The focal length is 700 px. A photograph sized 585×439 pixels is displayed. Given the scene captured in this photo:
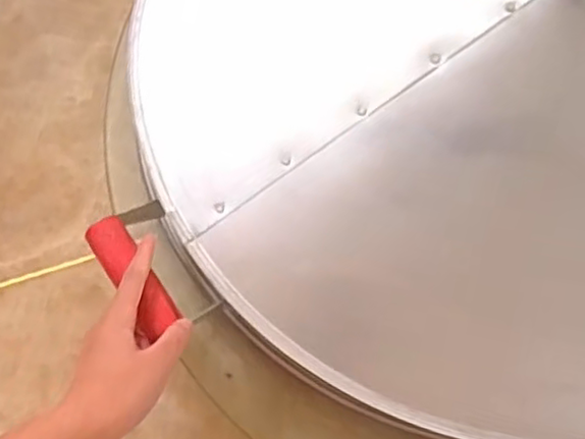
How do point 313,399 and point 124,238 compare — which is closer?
point 124,238

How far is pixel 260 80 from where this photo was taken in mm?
560

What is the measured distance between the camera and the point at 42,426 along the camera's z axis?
396mm

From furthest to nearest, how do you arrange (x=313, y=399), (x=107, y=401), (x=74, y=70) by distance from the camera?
(x=74, y=70)
(x=313, y=399)
(x=107, y=401)

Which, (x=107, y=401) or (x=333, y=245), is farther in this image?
(x=333, y=245)

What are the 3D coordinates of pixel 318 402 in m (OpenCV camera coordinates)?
(0.019, 0.156, 0.607)

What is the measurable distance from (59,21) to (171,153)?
0.27m

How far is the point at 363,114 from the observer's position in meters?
0.54

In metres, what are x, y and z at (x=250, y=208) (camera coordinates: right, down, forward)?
(-0.034, -0.009, 0.534)

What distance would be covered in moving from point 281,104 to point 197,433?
28.3 centimetres

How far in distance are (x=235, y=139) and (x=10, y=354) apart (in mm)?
280

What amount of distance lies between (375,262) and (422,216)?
5.0 cm

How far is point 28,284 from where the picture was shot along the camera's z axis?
0.62 metres

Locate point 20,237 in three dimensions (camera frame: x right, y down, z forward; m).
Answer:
(-0.258, 0.017, 0.632)

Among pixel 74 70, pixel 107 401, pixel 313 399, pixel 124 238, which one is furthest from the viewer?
pixel 74 70

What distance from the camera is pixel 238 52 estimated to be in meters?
0.57

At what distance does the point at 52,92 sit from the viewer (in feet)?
2.24

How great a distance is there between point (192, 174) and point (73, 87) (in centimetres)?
22.6

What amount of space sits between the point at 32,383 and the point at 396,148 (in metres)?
0.37

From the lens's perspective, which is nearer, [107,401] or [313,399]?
[107,401]

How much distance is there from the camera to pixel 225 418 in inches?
23.41

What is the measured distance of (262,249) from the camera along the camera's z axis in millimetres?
540

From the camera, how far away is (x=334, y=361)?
553 millimetres
